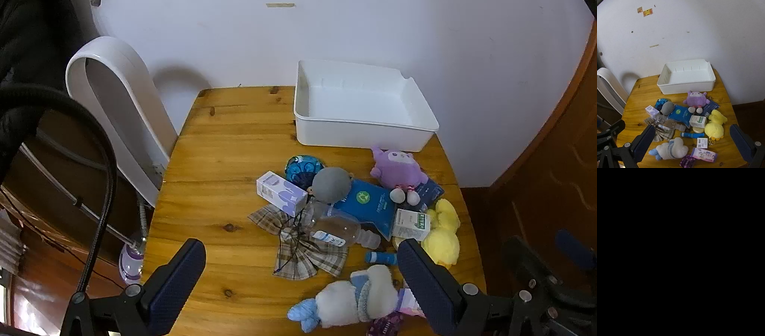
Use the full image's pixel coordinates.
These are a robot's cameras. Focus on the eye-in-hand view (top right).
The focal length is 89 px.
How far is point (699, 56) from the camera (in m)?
0.56
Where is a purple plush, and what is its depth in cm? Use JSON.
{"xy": [696, 100], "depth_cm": 40.7}
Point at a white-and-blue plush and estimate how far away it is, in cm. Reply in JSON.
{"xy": [671, 149], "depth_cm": 29.3}
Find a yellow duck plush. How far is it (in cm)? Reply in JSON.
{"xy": [715, 126], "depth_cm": 33.8}
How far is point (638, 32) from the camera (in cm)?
36.0
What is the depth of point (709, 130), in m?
0.33
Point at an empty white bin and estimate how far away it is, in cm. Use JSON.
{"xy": [687, 78], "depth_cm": 57.4}
